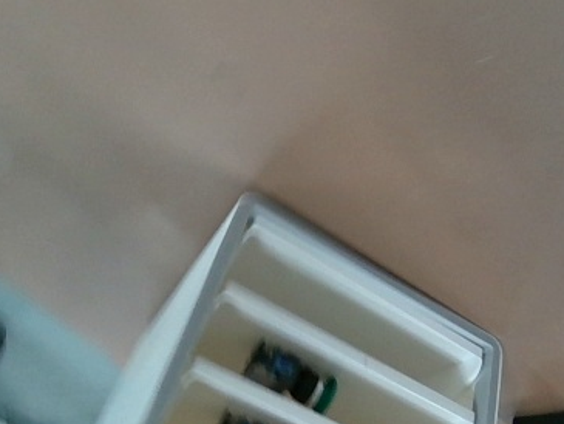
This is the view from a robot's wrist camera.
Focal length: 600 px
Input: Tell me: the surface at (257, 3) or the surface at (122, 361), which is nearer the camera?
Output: The surface at (257, 3).
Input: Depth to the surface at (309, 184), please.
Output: 19.0 in.
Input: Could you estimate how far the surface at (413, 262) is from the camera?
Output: 20.0 in.
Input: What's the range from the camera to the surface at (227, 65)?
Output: 16.9 in.
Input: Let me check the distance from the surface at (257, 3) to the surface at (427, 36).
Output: 4.2 in.
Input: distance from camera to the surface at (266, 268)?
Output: 20.6 in.
